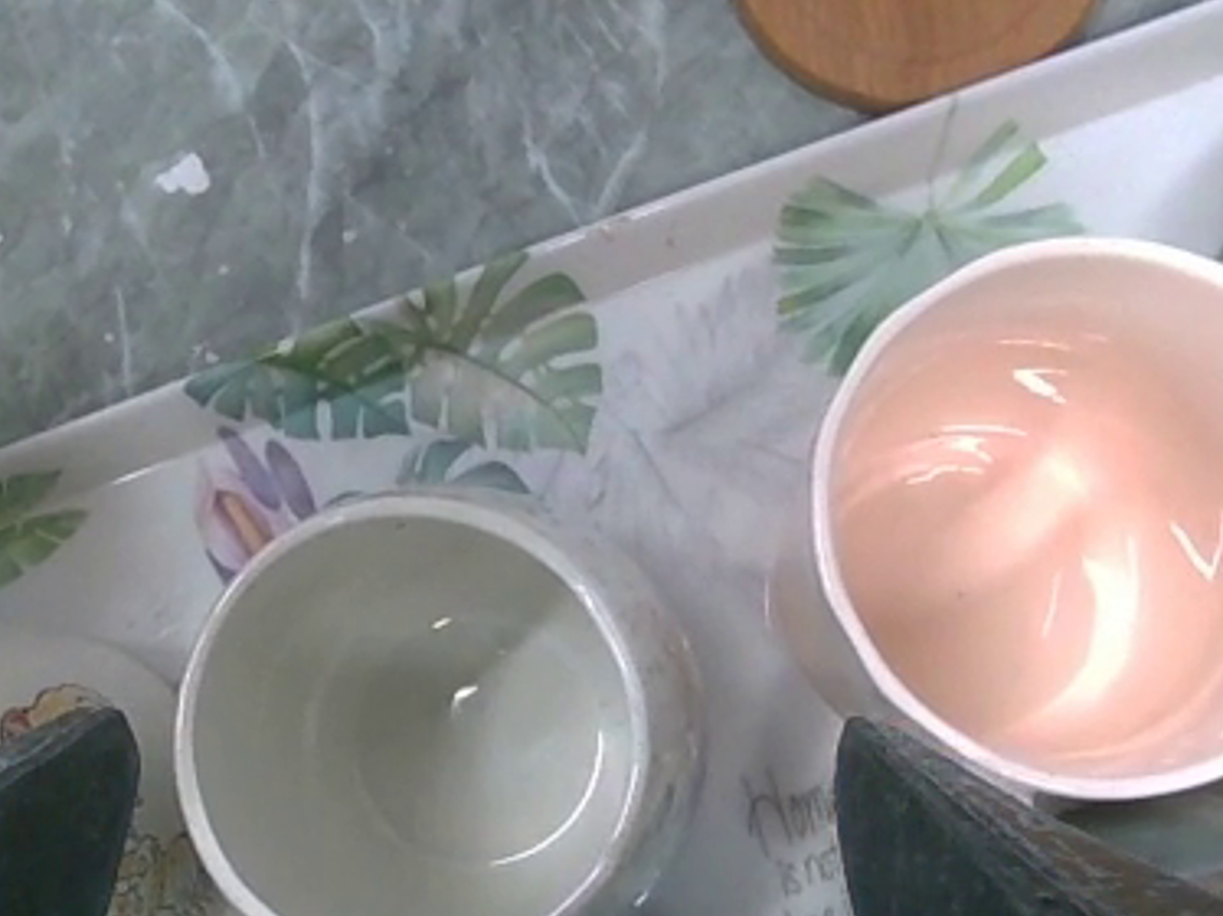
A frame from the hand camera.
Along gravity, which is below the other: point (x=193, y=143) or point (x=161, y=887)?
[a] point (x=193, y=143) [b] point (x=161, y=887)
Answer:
a
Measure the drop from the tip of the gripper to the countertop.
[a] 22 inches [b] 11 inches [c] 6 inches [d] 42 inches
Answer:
c
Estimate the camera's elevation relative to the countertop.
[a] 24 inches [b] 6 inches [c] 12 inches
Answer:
c
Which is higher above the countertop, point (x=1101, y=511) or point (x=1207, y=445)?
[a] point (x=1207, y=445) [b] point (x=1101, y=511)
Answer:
a
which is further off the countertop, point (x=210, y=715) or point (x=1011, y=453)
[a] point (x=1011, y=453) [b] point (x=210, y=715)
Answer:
b
